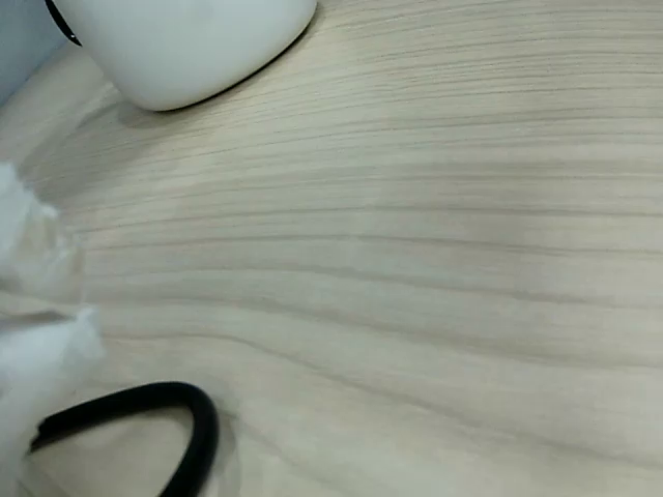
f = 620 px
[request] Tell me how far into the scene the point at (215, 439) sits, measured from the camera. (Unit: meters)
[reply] ~0.087 m
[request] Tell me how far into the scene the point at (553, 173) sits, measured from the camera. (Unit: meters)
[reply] ~0.100 m
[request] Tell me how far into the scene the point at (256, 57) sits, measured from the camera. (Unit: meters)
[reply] ~0.175 m
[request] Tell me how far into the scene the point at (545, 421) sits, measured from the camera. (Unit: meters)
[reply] ~0.071 m
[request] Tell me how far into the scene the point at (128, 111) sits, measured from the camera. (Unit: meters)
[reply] ~0.221 m
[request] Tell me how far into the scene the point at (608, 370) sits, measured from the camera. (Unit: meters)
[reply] ~0.072 m
